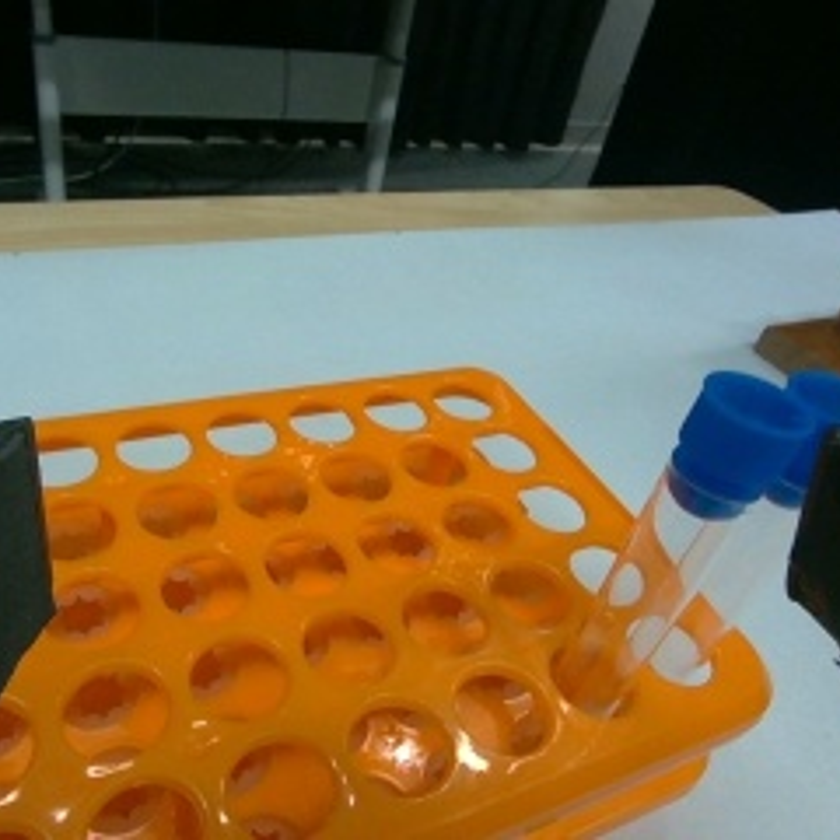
Toward the orange rack seen at (x=281, y=684) in the image: is the blue cap seen at (x=747, y=428) moved up or down?
Answer: down
Taking the blue cap seen at (x=747, y=428) as the fixed target, in which direction, right or left, must the orange rack seen at (x=281, y=684) travel within the frame?
Answer: right
